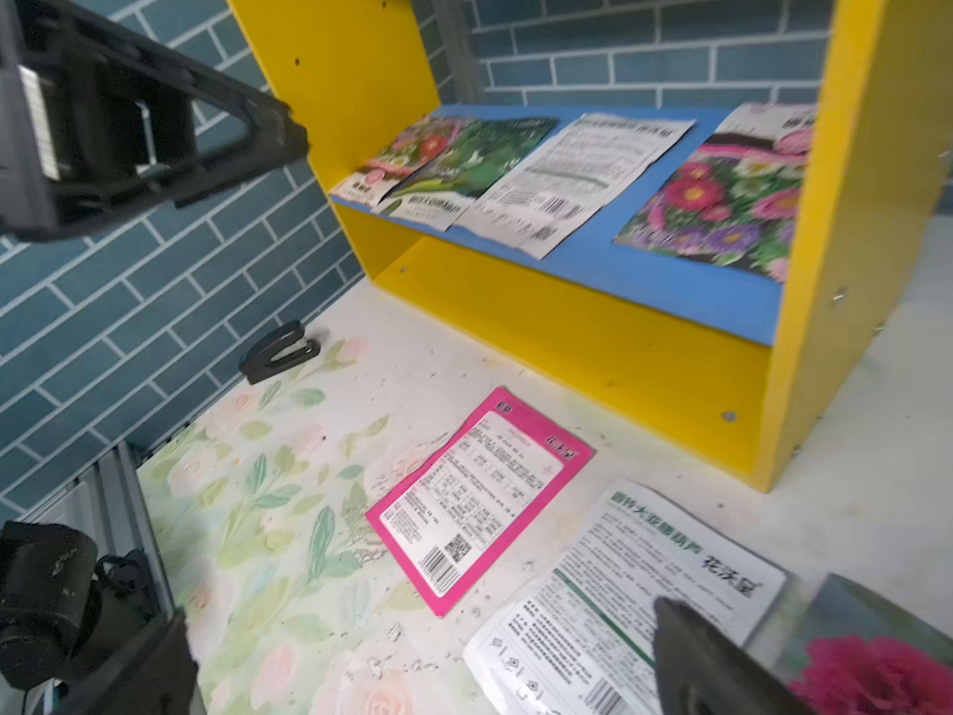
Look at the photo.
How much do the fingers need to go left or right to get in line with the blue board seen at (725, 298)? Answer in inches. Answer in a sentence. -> The lateral offset of the blue board seen at (725, 298) from the gripper fingertips is 6.9 inches to the right.
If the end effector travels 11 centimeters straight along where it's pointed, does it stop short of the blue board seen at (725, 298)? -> yes
